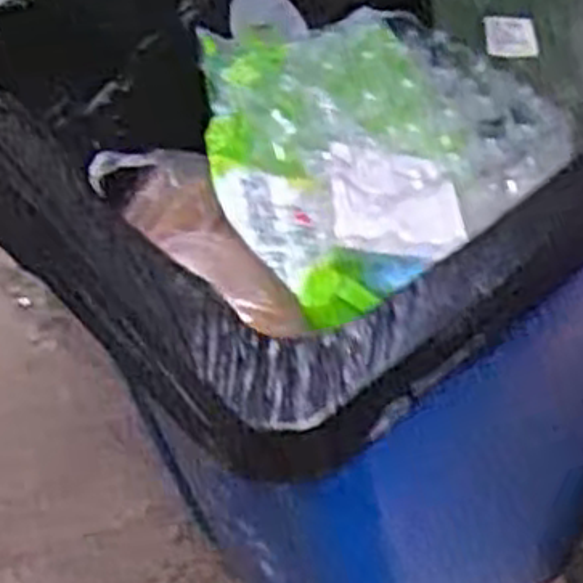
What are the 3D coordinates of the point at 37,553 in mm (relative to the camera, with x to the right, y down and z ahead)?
(-285, 295, 1298)

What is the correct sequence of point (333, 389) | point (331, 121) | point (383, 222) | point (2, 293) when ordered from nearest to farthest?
point (333, 389) → point (383, 222) → point (331, 121) → point (2, 293)

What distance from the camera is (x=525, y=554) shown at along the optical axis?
1.062 meters

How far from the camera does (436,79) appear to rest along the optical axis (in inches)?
34.51

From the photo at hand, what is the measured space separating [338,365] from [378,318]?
1.32 inches

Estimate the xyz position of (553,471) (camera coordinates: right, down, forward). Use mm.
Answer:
(239, 164, 1021)

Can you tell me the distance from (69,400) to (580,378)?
2.102 ft

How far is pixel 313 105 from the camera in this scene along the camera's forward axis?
2.721 ft

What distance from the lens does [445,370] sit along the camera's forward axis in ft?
1.961

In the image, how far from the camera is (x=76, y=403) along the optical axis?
1.347m

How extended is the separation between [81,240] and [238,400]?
136 mm

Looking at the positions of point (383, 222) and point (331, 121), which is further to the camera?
point (331, 121)

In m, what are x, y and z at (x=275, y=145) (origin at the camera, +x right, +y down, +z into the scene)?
(-0.011, -0.103, 0.795)

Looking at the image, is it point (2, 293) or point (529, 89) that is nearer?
point (529, 89)

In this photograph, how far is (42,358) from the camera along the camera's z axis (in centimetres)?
142.4

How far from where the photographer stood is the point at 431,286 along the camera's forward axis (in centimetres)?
59.4

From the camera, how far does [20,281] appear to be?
151.5cm

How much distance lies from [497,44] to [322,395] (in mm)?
426

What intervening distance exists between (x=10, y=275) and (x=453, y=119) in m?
0.861

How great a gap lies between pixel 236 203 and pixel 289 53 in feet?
0.574

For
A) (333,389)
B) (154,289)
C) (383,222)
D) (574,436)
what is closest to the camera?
(333,389)

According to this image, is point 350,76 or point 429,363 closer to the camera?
point 429,363

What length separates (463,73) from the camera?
2.881 ft
